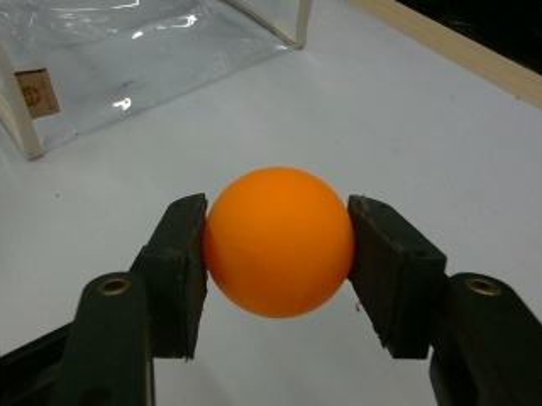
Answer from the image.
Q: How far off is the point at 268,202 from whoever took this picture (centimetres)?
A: 7.5cm
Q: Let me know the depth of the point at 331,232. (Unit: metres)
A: 0.076m
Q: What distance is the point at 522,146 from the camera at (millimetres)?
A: 292mm
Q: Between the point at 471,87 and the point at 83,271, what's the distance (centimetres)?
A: 34.0cm
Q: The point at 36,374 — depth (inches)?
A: 2.4in
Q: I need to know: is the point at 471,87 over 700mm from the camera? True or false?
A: false
